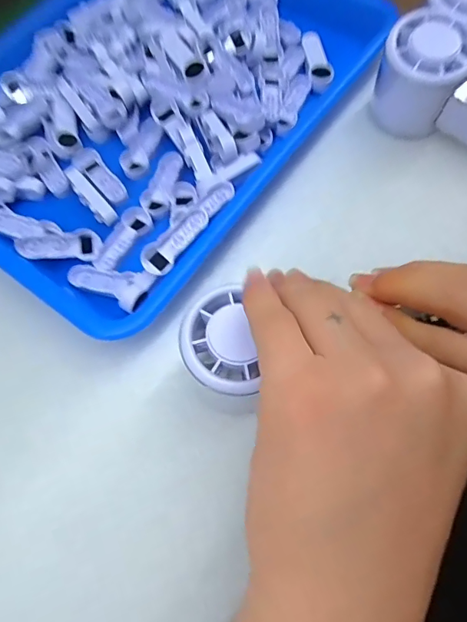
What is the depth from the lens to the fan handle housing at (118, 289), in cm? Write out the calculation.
Edge pixels: (73, 266), (143, 300)
Actual size across the line of sight: about 4.9 cm
Apparent size = sqrt((143 - 73)^2 + (300 - 266)^2) = 78 px
Focal length: about 460 px
Depth = focal length * actual size / apparent size = 460 * 4.9 / 78 = 28.9 cm
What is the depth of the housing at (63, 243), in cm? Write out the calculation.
Edge pixels: (14, 245), (102, 245)
Actual size across the line of sight: about 5.7 cm
Apparent size = 102 - 14 = 88 px
Depth = focal length * actual size / apparent size = 460 * 5.7 / 88 = 29.8 cm
